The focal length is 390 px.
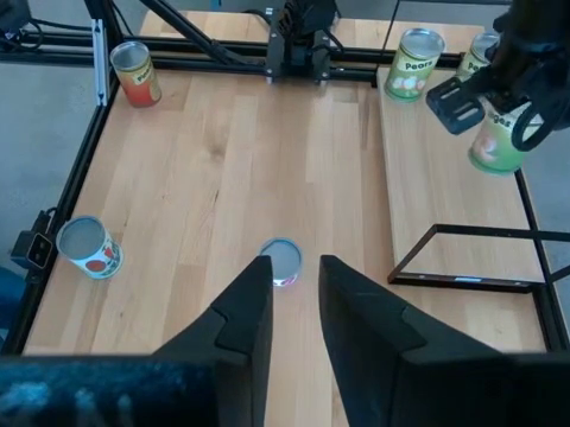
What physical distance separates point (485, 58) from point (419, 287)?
0.370m

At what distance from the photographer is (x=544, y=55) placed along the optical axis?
0.346 m

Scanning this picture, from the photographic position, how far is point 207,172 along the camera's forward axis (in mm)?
659

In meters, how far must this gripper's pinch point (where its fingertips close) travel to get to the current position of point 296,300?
0.464

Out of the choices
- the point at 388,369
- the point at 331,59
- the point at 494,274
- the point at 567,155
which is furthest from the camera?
the point at 567,155

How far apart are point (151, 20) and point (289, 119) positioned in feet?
1.366

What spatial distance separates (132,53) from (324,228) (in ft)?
1.481

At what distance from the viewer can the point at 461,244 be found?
565 millimetres

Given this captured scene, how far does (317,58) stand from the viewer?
74.9cm

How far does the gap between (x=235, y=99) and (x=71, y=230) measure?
1.298 feet

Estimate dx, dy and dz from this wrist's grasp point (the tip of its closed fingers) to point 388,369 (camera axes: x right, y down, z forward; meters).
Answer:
(0.015, 0.008, -0.044)

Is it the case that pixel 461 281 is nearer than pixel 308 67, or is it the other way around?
pixel 461 281

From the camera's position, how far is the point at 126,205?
62.1 cm

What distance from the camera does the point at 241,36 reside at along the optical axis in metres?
0.833

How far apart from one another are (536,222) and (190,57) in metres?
0.688

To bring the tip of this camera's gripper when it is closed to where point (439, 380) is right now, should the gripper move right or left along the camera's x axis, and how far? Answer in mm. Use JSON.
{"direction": "right", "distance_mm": 18}

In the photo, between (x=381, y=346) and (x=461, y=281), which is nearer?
(x=381, y=346)

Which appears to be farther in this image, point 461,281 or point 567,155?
point 567,155

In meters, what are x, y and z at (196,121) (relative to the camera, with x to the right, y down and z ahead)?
(-0.169, -0.174, 0.715)

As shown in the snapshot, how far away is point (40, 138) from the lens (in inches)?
63.04

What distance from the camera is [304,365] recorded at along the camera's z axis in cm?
51.8

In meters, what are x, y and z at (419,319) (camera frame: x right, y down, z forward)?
(0.024, 0.019, 0.071)

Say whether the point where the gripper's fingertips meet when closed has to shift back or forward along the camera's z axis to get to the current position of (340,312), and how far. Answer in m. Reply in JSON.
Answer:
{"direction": "back", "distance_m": 0.021}

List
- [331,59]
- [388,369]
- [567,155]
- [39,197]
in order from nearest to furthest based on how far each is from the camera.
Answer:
[388,369], [331,59], [39,197], [567,155]

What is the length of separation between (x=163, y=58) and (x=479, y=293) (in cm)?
71.7

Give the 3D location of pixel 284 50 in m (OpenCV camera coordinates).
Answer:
(-0.003, -0.322, 0.754)

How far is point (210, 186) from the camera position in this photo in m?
0.646
